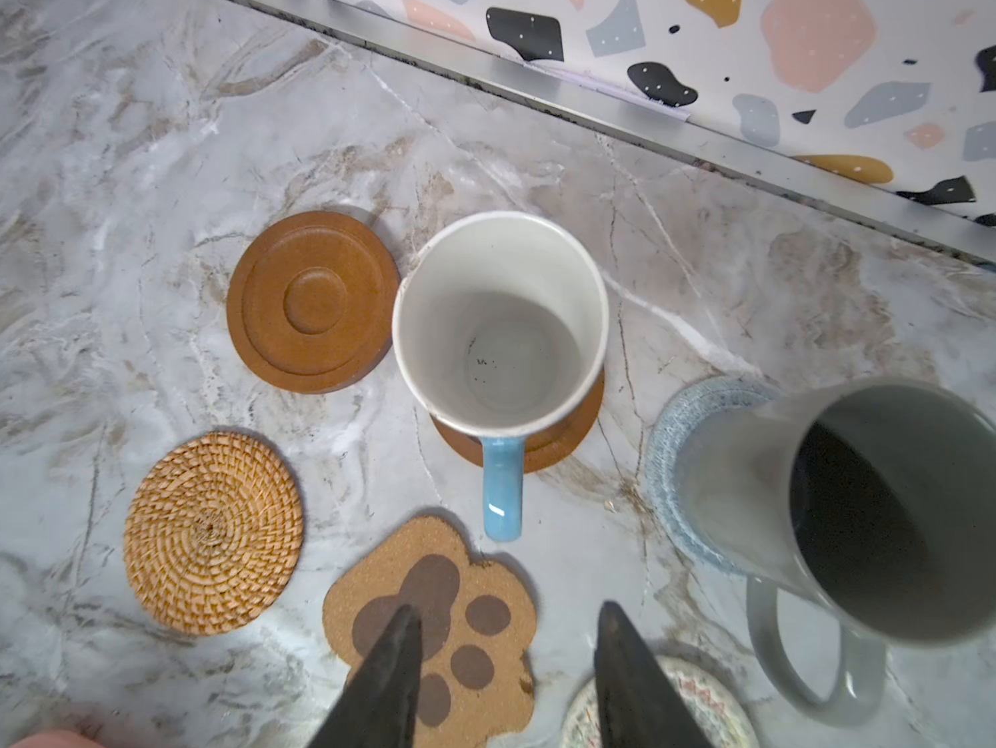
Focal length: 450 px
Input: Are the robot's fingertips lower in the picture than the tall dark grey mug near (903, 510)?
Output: Yes.
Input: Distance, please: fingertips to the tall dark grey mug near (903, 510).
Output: 17.5 centimetres.
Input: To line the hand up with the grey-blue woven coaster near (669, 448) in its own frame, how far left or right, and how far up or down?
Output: Right by 9.1 centimetres, down by 6.5 centimetres.
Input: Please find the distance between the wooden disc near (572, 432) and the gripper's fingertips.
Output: 17.0 centimetres.
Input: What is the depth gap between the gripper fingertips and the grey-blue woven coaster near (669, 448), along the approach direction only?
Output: 15.3 centimetres.
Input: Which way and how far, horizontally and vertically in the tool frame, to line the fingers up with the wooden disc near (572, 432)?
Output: Right by 3.5 centimetres, down by 5.7 centimetres.
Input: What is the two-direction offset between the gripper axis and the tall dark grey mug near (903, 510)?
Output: Right by 15.4 centimetres, down by 3.6 centimetres.
